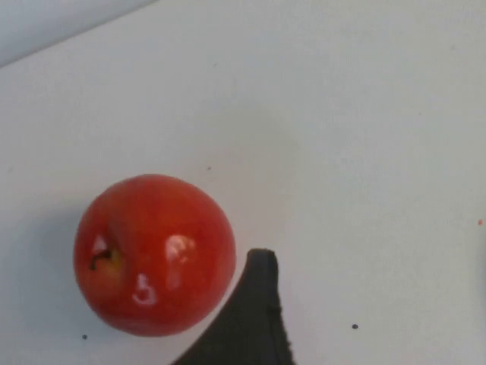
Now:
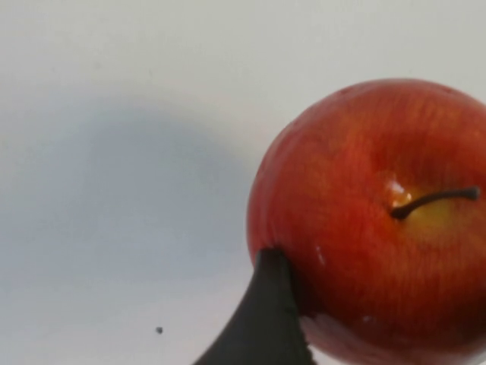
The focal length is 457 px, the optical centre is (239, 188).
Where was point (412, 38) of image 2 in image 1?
[225, 90]
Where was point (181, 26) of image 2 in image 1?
[66, 129]
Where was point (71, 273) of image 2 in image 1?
[22, 319]
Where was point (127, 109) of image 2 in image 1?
[40, 196]
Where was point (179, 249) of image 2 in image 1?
hidden
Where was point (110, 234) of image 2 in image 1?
[44, 284]
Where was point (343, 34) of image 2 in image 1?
[177, 101]
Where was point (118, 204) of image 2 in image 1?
[45, 262]
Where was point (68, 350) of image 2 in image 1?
out of view
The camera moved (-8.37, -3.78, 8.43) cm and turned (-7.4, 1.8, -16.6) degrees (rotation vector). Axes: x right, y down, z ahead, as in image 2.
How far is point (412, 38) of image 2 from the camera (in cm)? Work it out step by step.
Match in image 1: (225, 90)
Lens distortion: small
Without the rotation = (225, 90) rotated by (7.4, -1.8, 16.6) degrees = (248, 25)
Parallax in x = 248 - 412 = -164 px
Pixels from centre = 248 - 239 = 9 px
Depth = (focal length · move right - pixels from centre · move ahead) / parallax = (457 · (-8.37) - 9 · 8.43) / (-164) = (-3825.09 - 75.87) / (-164) = -3900.96 / (-164) = 23.8 cm
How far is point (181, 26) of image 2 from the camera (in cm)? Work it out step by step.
Match in image 1: (66, 129)
Lens distortion: small
Without the rotation = (66, 129) rotated by (7.4, -1.8, 16.6) degrees = (78, 15)
Parallax in x = 78 - 181 = -103 px
Pixels from centre = 78 - 239 = -161 px
Depth = (focal length · move right - pixels from centre · move ahead) / parallax = (457 · (-8.37) - (-161) · 8.43) / (-103) = (-3825.09 - (-1357.23)) / (-103) = -2467.86 / (-103) = 24.0 cm
